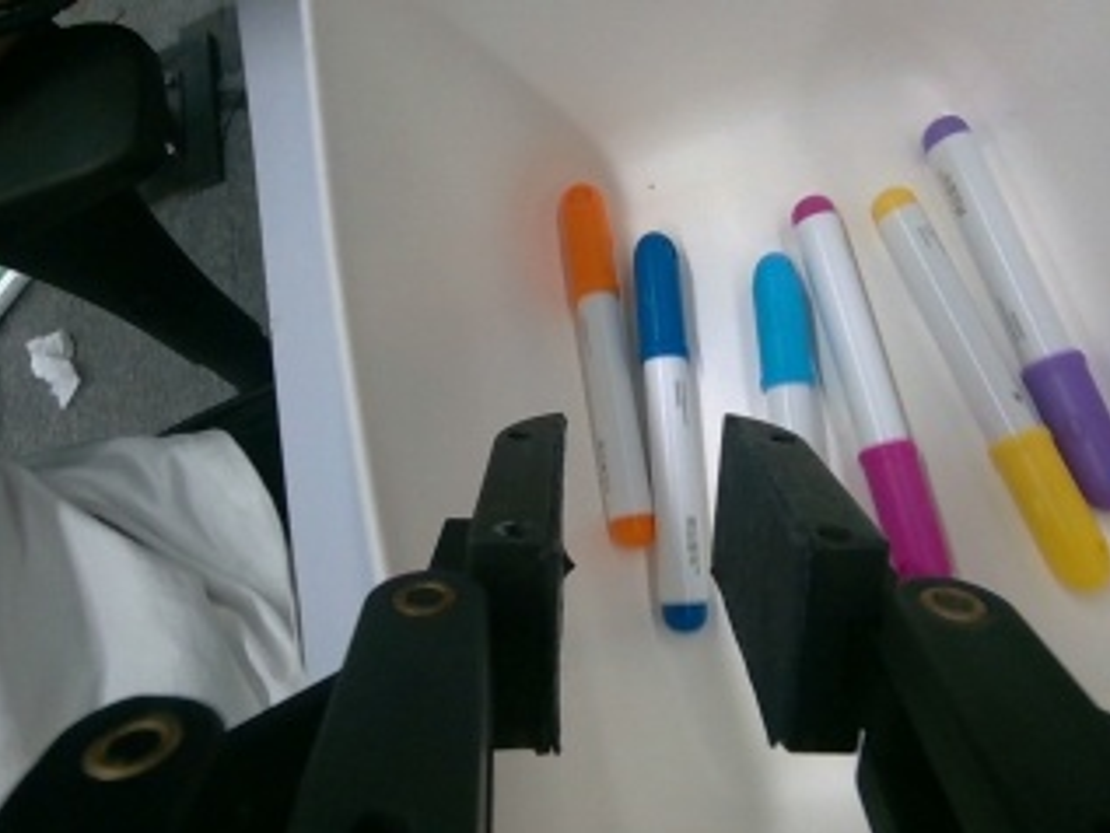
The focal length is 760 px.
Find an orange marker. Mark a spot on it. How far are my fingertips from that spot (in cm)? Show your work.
Where the fingertips would meet: pixel (626, 464), depth ~ 11.2 cm
Orange marker: pixel (604, 358), depth ~ 25.7 cm
Ahead = object depth - fingertip depth = 25.7 - 11.2 = 14.5 cm
Right of the fingertips ~ 0.4 cm
Down from the fingertips ~ -2.7 cm
Total distance = sqrt(ahead**2 + right**2 + down**2) = sqrt(14.5**2 + 0.4**2 + (-2.7)**2) = 14.8 cm
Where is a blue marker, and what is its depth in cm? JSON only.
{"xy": [670, 421], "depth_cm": 24.9}
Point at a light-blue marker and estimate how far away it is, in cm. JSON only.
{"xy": [782, 344], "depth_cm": 24.5}
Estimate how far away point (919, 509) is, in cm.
22.6
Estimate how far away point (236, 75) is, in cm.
130.6
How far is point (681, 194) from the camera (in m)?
0.281
